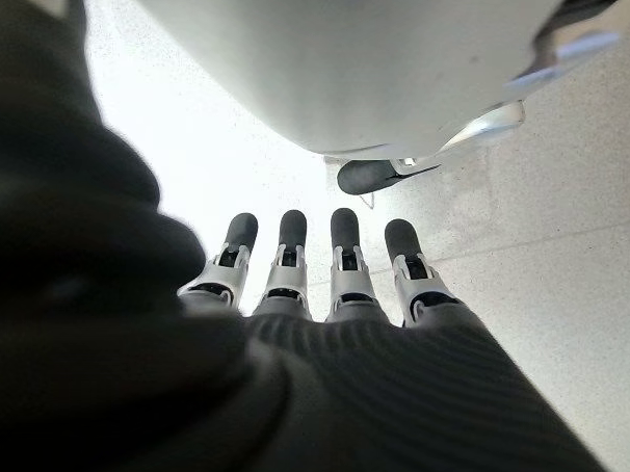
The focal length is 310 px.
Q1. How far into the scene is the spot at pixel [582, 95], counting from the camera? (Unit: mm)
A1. 425 mm.

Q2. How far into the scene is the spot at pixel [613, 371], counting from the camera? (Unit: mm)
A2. 452 mm.

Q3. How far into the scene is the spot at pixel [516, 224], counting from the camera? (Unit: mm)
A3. 454 mm.

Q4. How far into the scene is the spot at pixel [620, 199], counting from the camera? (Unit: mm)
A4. 433 mm.

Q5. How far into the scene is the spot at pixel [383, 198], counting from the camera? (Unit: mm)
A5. 471 mm.

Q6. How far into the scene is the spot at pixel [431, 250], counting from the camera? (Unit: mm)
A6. 472 mm.

